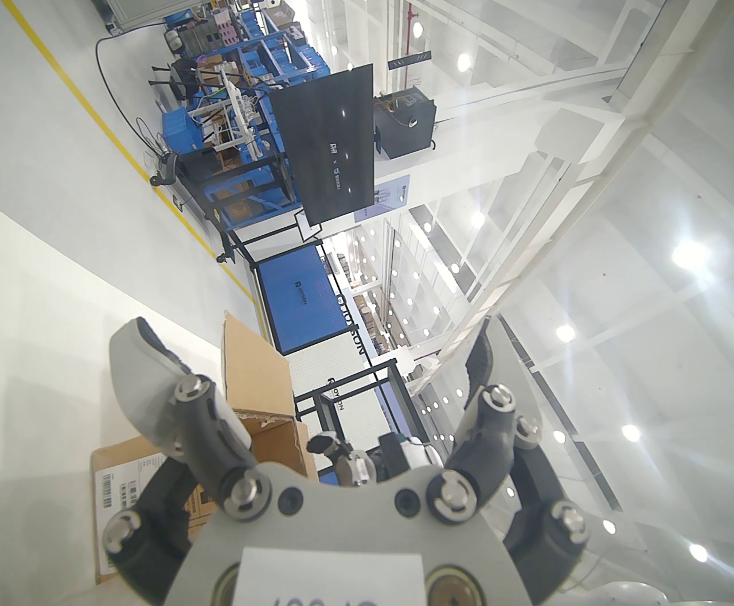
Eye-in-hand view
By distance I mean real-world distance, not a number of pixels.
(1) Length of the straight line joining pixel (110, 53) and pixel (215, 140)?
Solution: 3.3 feet
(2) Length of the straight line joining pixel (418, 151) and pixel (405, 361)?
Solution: 14.0 feet
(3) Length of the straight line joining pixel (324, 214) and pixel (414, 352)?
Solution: 14.2 feet
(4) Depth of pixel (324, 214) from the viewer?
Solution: 10.1 feet
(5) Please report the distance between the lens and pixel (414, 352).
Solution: 21.1 feet
